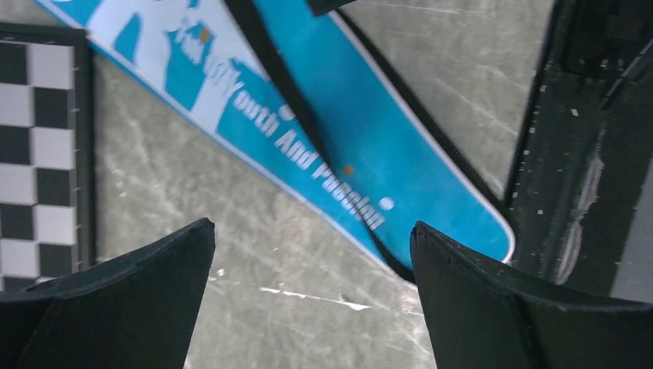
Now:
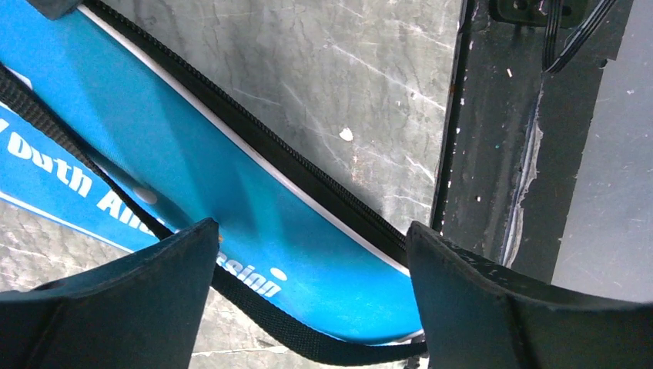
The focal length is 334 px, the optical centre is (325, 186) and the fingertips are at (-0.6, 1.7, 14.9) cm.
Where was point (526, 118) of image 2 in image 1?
[587, 149]
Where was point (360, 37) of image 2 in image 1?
[456, 75]
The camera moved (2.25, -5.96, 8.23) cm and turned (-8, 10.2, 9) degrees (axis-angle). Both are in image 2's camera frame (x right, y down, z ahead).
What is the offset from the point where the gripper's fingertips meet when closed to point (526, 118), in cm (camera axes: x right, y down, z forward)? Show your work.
Same point in image 1: (587, 149)
Lens distortion: small
Corrected for the turn = (587, 149) rotated by (8, -10.2, -9) degrees = (497, 74)
Shift in y = 74 - 118 = -44 px
Pixels from centre = 74 - 186 = -112 px
Depth = (focal length × move down - pixels from centre × move ahead) / shift = (334 × (-5.96) - (-112) × 8.23) / (-44) = (-1990.64 - (-921.76)) / (-44) = -1068.88 / (-44) = 24.3 cm
Right of the camera ≈ 14.8 cm
Down from the camera ≈ -5.1 cm
Offset = (right, down, depth) - fingertips = (14.8, -5.1, 24.3) - (-0.6, 1.7, 14.9) = (15.4, -6.8, 9.4) cm
Would closing now pinch that exact spot? no
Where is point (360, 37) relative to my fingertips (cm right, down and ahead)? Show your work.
Same point in image 1: (456, 75)
Lens distortion: small
Corrected for the turn = (456, 75) rotated by (8, -10.2, -9) degrees = (375, 12)
Shift in y = 12 - 37 = -25 px
Pixels from centre = 12 - 186 = -174 px
Depth = (focal length × move down - pixels from centre × move ahead) / shift = (334 × (-5.96) - (-174) × 8.23) / (-25) = (-1990.64 - (-1432.02)) / (-25) = -558.62 / (-25) = 22.3 cm
Right of the camera = (x - centre x) × depth / focal length = (360 - 325) × 22.3 / 334 = 2.3 cm
Down from the camera = (y - centre y) × depth / focal length = (37 - 186) × 22.3 / 334 = -9.9 cm
Offset = (right, down, depth) - fingertips = (2.3, -9.9, 22.3) - (-0.6, 1.7, 14.9) = (2.9, -11.6, 7.4) cm
Would closing now pinch that exact spot? no
